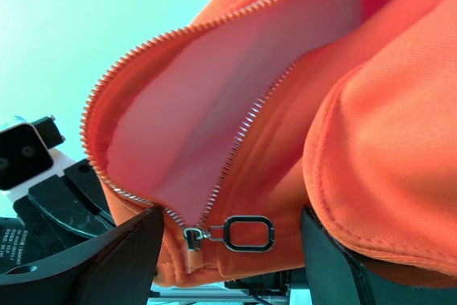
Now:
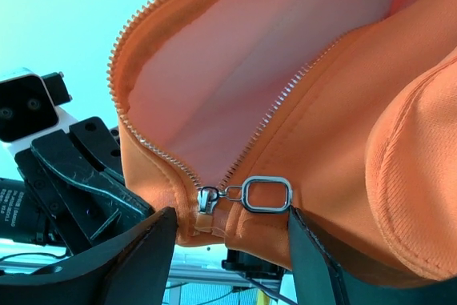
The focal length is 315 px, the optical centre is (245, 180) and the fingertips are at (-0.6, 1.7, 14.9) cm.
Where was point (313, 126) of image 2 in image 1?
[280, 156]
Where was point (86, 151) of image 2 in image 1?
[80, 194]
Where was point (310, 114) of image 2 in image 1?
[276, 141]
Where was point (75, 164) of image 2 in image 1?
[71, 209]
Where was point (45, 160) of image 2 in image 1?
[42, 207]
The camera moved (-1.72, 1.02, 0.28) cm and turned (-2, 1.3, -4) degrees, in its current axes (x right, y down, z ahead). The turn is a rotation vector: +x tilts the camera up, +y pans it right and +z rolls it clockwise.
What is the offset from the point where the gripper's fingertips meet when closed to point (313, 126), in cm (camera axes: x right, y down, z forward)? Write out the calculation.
In image 1: (280, 156)
Lens distortion: small
With the camera's turn undone = (280, 156) rotated by (2, -1.3, 4) degrees = (275, 147)
Disparity in x = 275 − 313 = -38 px
Pixels from centre = 275 − 245 = 30 px
Depth = (focal length × move right − pixels from centre × move ahead) ÷ disparity = (315 × (-1.72) − 30 × 0.28) ÷ (-38) = (-541.8 − 8.4) ÷ (-38) = -550.2 ÷ (-38) = 14.5 cm
Right of the camera = (x − centre x) × depth ÷ focal length = (313 − 245) × 14.5 ÷ 315 = 3.1 cm
Down from the camera = (y − centre y) × depth ÷ focal length = (126 − 180) × 14.5 ÷ 315 = -2.5 cm
Offset = (right, down, depth) − fingertips = (3.1, -2.5, 14.5) − (-0.6, 1.7, 14.9) = (3.7, -4.2, -0.4) cm
Between the fingers? no
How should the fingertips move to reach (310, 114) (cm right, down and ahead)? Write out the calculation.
In image 1: (276, 141)
Lens distortion: small
With the camera's turn undone = (276, 141) rotated by (2, -1.3, 4) degrees = (272, 132)
Disparity in x = 272 − 310 = -38 px
Pixels from centre = 272 − 245 = 27 px
Depth = (focal length × move right − pixels from centre × move ahead) ÷ disparity = (315 × (-1.72) − 27 × 0.28) ÷ (-38) = (-541.8 − 7.56) ÷ (-38) = -549.36 ÷ (-38) = 14.5 cm
Right of the camera = (x − centre x) × depth ÷ focal length = (310 − 245) × 14.5 ÷ 315 = 3.0 cm
Down from the camera = (y − centre y) × depth ÷ focal length = (114 − 180) × 14.5 ÷ 315 = -3.0 cm
Offset = (right, down, depth) − fingertips = (3.0, -3.0, 14.5) − (-0.6, 1.7, 14.9) = (3.6, -4.7, -0.4) cm
Between the fingers? no
